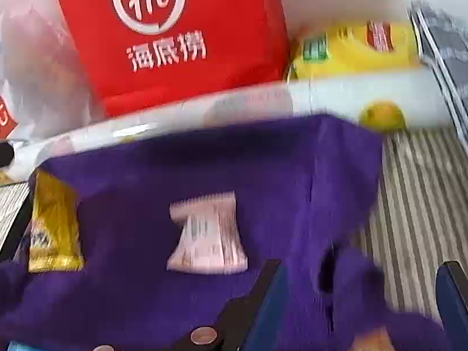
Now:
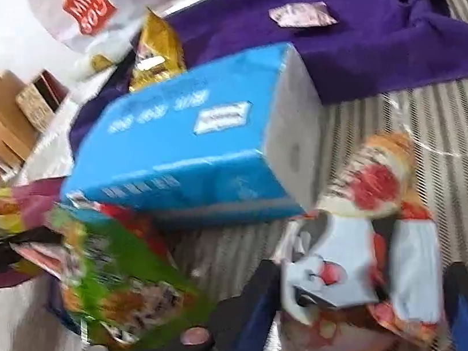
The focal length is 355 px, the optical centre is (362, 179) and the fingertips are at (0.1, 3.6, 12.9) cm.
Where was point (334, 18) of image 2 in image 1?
[243, 250]
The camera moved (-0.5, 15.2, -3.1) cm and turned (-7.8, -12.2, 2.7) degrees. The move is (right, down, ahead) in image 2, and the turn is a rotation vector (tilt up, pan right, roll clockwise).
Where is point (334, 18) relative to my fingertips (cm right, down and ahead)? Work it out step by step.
Match in image 1: (243, 250)
Lens distortion: too large to triangulate
Depth by eye ≈ 27.1 cm
Right of the camera ≈ -2.3 cm
Down from the camera ≈ -13.3 cm
Offset = (right, down, depth) − fingertips = (-2.3, -13.3, 27.1) − (0.1, 3.6, 12.9) = (-2.4, -16.9, 14.2) cm
Between the fingers? no
